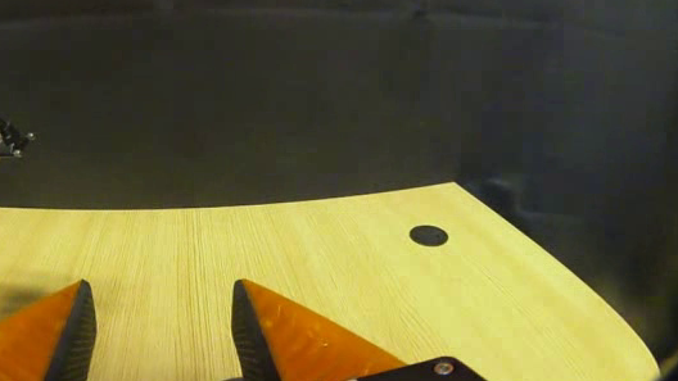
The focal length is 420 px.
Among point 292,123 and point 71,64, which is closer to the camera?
point 71,64

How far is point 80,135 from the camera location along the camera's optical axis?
41.9 cm

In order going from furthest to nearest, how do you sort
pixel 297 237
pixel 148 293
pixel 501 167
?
pixel 501 167 > pixel 297 237 > pixel 148 293

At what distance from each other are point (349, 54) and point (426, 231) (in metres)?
0.262

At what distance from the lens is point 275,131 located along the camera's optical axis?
0.498 m

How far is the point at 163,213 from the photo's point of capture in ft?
1.620

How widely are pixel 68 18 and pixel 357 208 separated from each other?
0.452m

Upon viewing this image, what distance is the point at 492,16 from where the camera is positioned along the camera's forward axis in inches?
19.55

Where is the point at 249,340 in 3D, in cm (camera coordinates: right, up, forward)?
(-2.4, -5.6, 12.7)

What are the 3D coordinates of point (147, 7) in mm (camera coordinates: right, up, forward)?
(-193, 222, 358)

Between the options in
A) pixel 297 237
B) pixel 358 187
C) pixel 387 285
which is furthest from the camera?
pixel 358 187

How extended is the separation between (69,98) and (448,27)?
488 millimetres

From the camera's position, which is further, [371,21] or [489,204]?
[489,204]

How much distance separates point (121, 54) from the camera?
380mm

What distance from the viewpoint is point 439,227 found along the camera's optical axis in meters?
0.530

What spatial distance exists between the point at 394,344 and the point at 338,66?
0.345m

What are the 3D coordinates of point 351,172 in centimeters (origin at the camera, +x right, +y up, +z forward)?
(1.7, 2.7, 57.1)

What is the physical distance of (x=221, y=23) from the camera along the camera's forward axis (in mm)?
397

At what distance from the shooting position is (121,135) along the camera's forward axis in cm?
43.7

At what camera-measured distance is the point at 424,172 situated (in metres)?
0.616

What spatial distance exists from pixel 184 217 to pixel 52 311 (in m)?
0.392

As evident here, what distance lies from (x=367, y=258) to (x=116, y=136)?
34.0 centimetres

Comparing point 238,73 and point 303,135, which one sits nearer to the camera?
point 238,73
